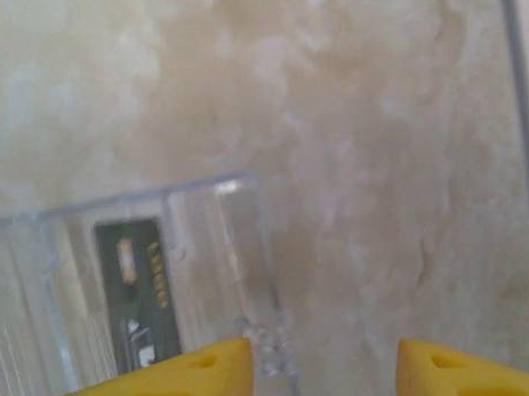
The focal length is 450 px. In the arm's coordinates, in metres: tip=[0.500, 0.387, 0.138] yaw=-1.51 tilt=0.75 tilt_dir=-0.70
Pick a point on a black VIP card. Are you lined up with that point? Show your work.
Black VIP card: at (144, 330)
Spot straight below the gripper: (172, 289)
Gap right in the picture ≈ -0.025 m
Gap up in the picture ≈ 0.000 m
Picture right, in the arm's axes = (cos(yaw), sin(yaw)) = (cos(-1.51), sin(-1.51)) = (0.061, -0.998)
Picture up, in the arm's axes = (-sin(yaw), cos(yaw)) = (0.998, 0.061)
Move = gap right * picture right + gap up * picture up = -0.025 * (0.061, -0.998) + 0.000 * (0.998, 0.061) = (-0.002, 0.025) m
Goal = tip + move = (0.500, 0.387) + (-0.002, 0.025) = (0.498, 0.412) m
Distance to move = sqrt((-0.002)^2 + 0.025^2) = 0.025 m
Lined up (within 0.02 m)? 0.025 >= 0.02, so no
